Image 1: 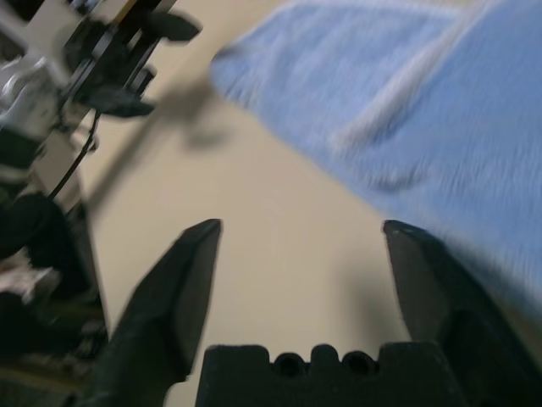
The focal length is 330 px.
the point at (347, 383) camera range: 6.1 centimetres.
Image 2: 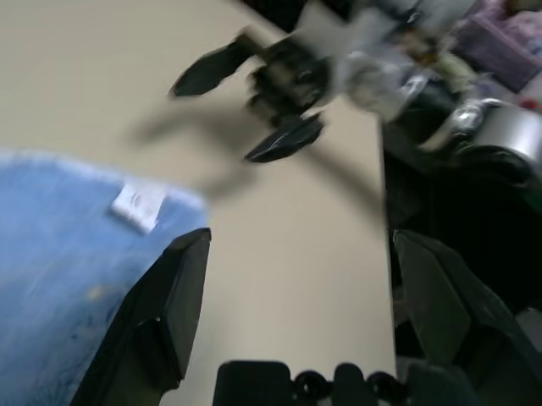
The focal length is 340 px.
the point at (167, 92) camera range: 31.3 centimetres.
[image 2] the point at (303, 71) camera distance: 25.3 centimetres.
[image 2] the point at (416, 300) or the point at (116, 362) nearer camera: The point at (116, 362).
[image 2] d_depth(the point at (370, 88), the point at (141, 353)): 22.7 centimetres.
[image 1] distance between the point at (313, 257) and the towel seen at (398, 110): 8.7 centimetres.
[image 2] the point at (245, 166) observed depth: 30.7 centimetres.
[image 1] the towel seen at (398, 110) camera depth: 17.0 centimetres.
